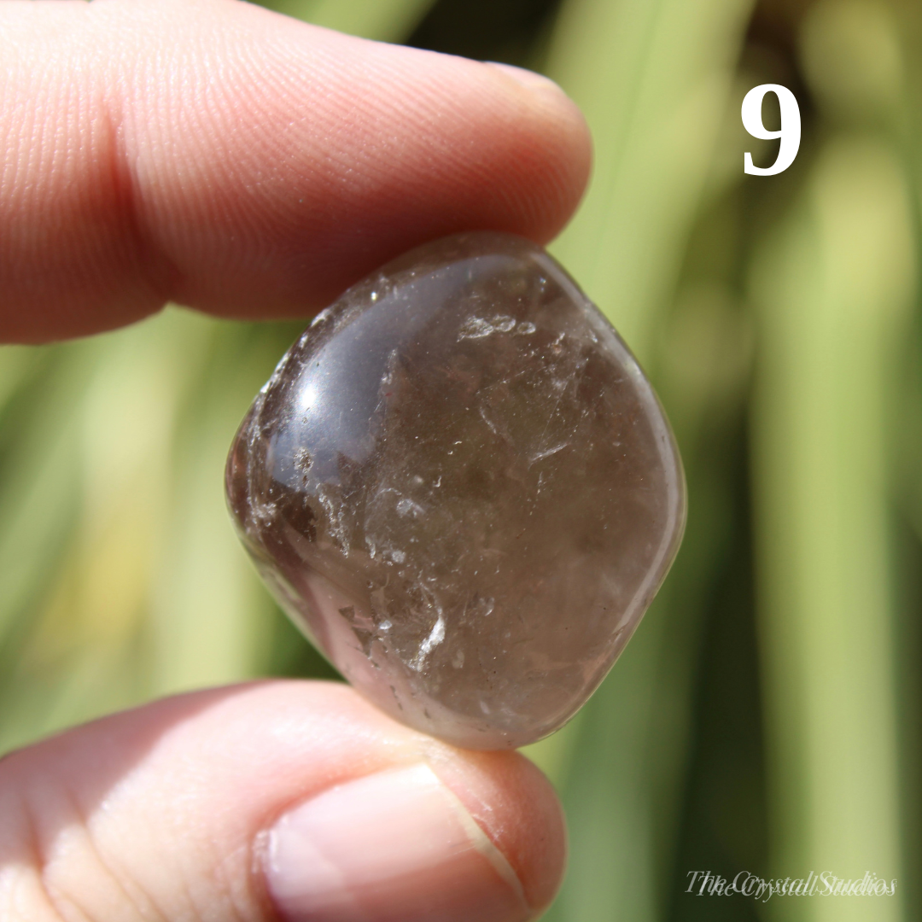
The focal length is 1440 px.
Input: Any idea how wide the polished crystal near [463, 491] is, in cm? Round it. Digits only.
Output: 3
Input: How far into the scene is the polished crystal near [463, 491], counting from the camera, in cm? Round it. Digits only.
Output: 9
